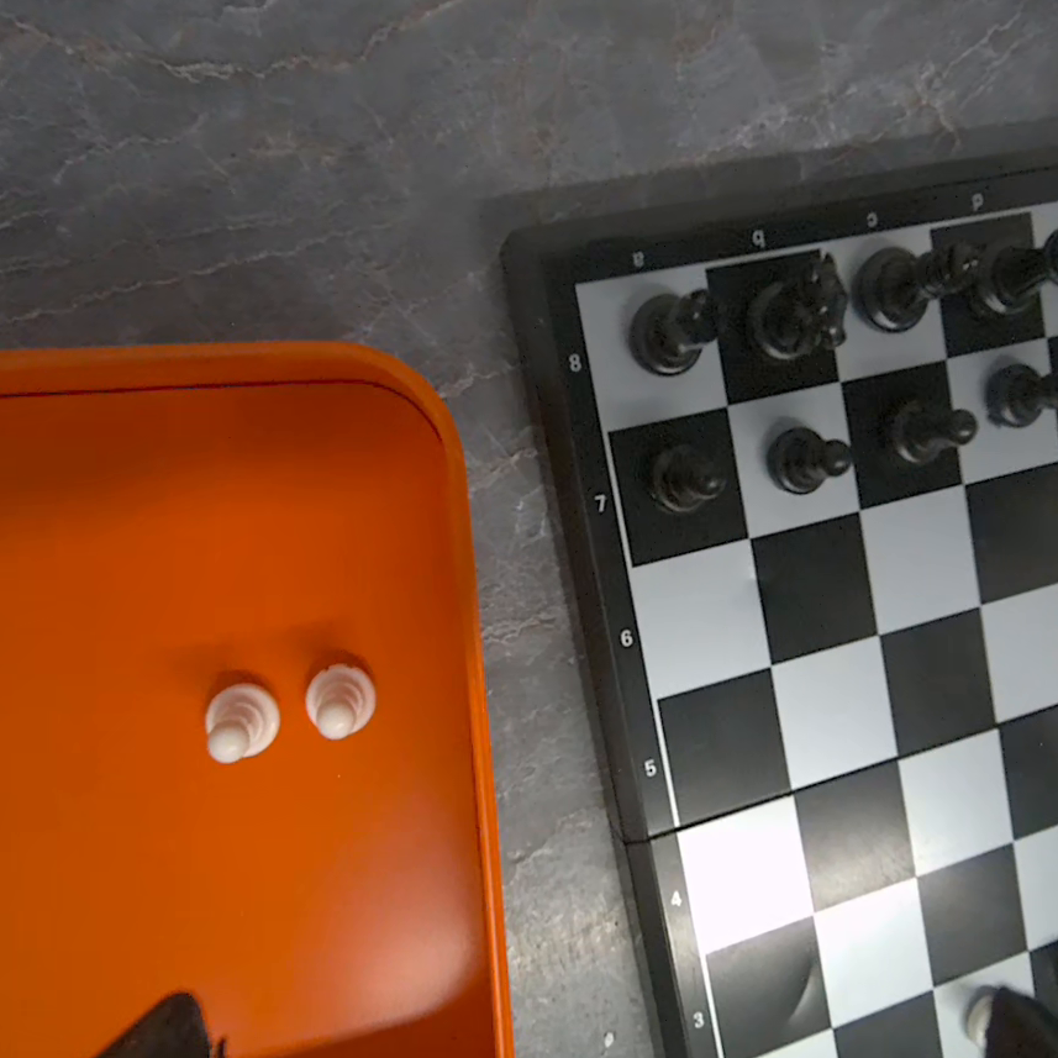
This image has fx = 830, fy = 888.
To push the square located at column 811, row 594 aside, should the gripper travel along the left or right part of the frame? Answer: right
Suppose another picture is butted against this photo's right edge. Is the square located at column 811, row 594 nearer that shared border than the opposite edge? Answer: yes
